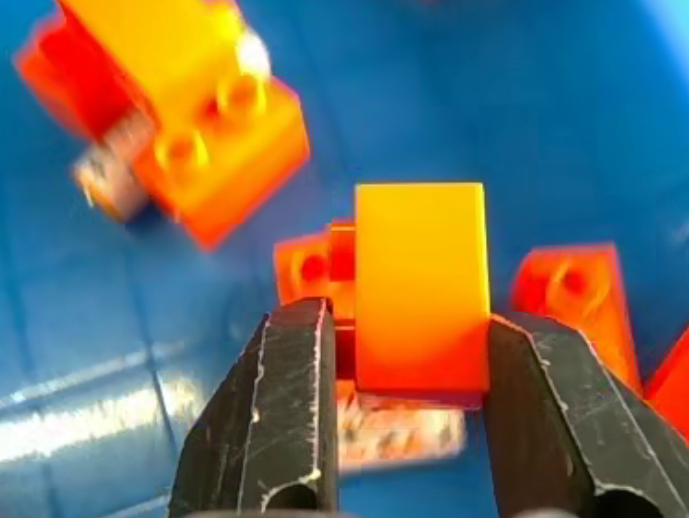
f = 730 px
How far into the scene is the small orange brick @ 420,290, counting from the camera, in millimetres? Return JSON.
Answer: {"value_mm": 98}
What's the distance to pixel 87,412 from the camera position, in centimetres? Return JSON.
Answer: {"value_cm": 14.0}
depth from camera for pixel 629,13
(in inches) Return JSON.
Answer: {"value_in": 6.5}
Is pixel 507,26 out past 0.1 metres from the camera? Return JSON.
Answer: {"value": true}
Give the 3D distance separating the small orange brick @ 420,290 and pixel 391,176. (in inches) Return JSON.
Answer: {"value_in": 2.4}
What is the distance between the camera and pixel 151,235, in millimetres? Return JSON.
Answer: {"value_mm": 154}
